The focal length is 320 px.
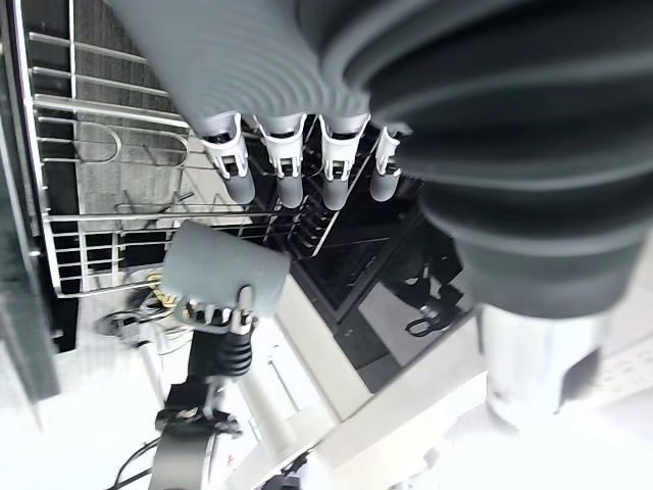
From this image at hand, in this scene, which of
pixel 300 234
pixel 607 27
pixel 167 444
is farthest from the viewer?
pixel 300 234

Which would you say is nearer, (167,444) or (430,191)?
(430,191)

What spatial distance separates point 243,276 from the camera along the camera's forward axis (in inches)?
11.78

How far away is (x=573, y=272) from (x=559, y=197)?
0.038 meters

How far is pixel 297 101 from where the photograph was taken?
0.083m

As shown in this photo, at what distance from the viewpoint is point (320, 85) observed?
2.97 inches

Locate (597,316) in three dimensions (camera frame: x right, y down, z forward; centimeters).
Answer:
(10.6, 2.2, 12.9)

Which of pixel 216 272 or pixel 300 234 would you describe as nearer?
pixel 216 272

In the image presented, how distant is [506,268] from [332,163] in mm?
84

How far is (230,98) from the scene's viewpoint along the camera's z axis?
8.5 cm

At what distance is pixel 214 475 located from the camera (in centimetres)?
29.1

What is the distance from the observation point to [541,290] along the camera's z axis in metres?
0.109

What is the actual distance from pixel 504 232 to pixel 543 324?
8.6 cm

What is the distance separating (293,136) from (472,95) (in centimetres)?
9.3

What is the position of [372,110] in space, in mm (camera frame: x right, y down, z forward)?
(8, -33, 69)

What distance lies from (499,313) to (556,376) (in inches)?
2.61

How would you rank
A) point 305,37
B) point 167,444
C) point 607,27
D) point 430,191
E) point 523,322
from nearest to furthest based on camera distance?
point 607,27 → point 305,37 → point 430,191 → point 523,322 → point 167,444

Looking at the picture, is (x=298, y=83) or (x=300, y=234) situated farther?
(x=300, y=234)

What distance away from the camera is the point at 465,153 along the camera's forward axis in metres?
0.061

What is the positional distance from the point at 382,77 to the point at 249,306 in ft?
0.881

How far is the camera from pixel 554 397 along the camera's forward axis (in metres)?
0.192

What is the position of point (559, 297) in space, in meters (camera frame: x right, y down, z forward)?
(0.076, 0.012, 0.108)

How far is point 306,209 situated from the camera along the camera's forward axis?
0.489 meters
